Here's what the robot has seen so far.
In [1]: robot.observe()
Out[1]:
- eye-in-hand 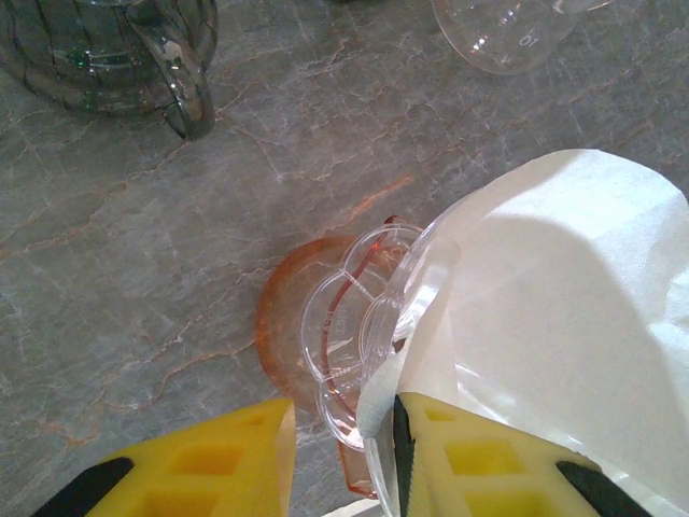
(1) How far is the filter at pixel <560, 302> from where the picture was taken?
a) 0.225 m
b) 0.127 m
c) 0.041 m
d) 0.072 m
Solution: b
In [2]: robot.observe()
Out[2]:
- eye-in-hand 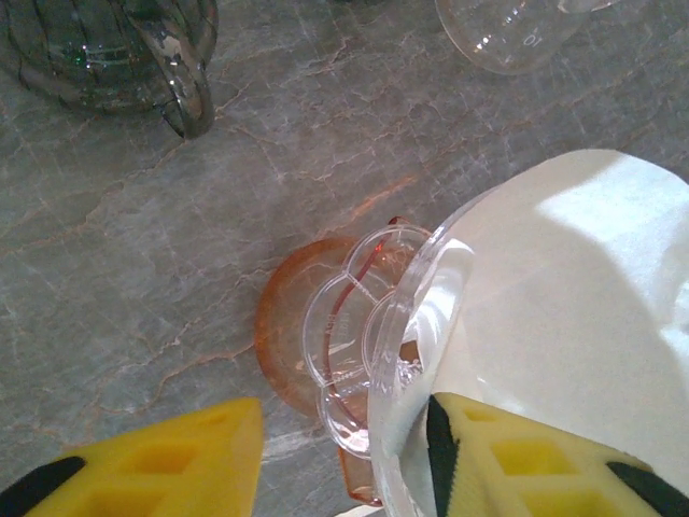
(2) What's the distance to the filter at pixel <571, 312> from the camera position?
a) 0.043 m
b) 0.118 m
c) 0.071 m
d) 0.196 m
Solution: b
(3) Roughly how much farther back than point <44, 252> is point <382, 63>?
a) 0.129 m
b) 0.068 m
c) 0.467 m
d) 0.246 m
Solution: b
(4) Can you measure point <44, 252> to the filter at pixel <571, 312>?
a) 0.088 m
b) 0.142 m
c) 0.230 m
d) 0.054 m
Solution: c
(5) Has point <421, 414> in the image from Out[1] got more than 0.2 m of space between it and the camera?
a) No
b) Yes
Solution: a
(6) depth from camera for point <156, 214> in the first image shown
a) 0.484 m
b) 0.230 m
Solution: b
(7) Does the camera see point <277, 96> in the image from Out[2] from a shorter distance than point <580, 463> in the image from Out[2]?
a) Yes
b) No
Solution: b
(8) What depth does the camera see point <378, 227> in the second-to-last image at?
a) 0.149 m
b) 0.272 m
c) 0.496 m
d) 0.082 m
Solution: b
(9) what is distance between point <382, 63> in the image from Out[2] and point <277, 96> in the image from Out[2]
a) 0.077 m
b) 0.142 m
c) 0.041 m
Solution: a
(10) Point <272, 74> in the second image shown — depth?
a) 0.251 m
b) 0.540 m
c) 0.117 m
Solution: a
